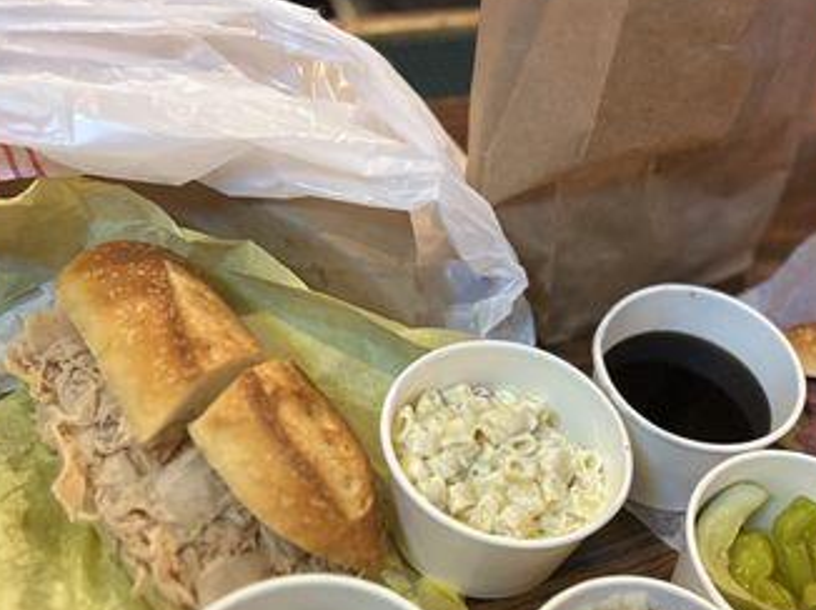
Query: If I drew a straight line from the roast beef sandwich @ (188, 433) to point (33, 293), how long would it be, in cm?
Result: I get 9.4 cm.
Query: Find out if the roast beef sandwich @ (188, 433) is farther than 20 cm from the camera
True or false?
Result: true
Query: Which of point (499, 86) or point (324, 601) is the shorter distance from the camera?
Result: Point (324, 601) is closest.
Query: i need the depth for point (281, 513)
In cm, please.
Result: It's 42.8 cm away.
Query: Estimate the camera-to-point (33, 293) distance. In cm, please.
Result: Approximately 49.2 cm.
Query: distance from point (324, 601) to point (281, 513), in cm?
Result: I get 3.9 cm.
